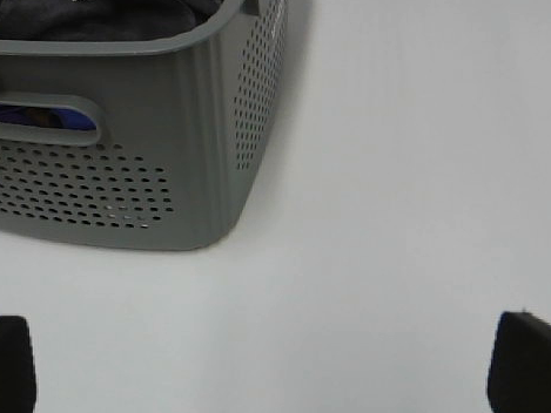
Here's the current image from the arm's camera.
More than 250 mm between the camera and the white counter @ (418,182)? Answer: yes
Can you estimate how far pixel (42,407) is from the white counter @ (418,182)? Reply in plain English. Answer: ~318 mm
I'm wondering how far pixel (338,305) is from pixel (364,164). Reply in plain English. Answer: It's about 136 mm.
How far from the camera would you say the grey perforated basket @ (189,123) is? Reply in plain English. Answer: Around 323 mm.
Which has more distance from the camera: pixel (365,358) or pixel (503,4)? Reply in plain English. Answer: Pixel (503,4), it's more distant.
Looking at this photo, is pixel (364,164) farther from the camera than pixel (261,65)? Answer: yes
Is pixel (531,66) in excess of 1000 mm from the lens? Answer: no
